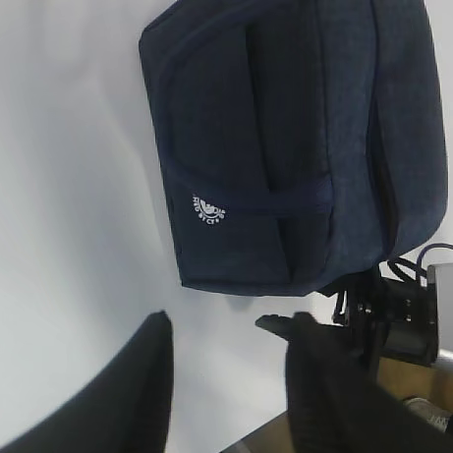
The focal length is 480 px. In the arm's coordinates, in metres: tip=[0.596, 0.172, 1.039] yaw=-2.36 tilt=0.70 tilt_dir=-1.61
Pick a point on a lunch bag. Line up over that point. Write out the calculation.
Lunch bag: pixel (300, 138)
Where the gripper would land: (25, 294)
Offset right in the picture ~ 0.121 m
Offset up in the picture ~ 0.099 m
Picture right, in the arm's axes = (cos(yaw), sin(yaw)) = (cos(-2.36), sin(-2.36)) = (-0.710, -0.704)
Picture up, in the arm's axes = (-sin(yaw), cos(yaw)) = (0.704, -0.710)
Move = offset right * picture right + offset up * picture up = 0.121 * (-0.710, -0.704) + 0.099 * (0.704, -0.710) = (-0.016, -0.155) m
Goal = tip + move = (0.596, 0.172) + (-0.016, -0.155) = (0.580, 0.017) m
Distance to move = sqrt((-0.016)**2 + (-0.155)**2) = 0.156 m
Lined up before the move (within 0.02 m)? 0.156 >= 0.02, so no
